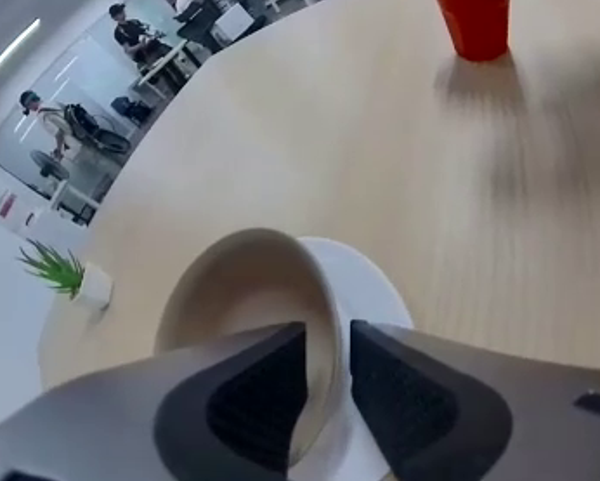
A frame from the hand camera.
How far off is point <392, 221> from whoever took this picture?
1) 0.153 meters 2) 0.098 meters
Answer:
1) 0.153 meters
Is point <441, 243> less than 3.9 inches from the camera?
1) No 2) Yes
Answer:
1) No
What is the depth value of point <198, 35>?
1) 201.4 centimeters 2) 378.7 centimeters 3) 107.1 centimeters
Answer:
1) 201.4 centimeters
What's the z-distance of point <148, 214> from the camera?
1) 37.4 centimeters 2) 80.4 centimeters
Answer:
1) 37.4 centimeters
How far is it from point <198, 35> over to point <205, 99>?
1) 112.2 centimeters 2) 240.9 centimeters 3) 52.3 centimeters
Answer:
2) 240.9 centimeters
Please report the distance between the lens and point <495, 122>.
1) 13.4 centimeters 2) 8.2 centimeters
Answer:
1) 13.4 centimeters
